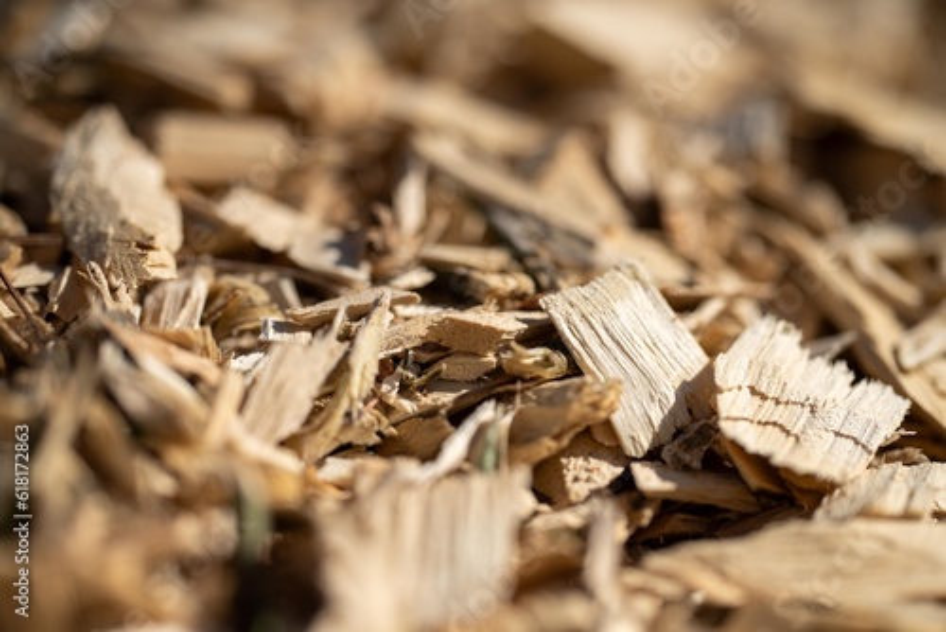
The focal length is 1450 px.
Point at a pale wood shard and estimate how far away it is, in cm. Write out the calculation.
Pixel: (801, 405)
Edge pixels: (716, 360), (878, 447)
Span in pixels = sqrt((878 - 716)^2 + (447 - 360)^2) = 184 px
Actual span: about 2.7 cm
Distance = focal length * actual span / span in pixels = 1450 * 2.7 / 184 = 21.3 cm
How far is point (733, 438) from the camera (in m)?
0.202
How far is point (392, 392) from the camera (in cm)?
21.3
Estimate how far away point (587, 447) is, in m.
0.212
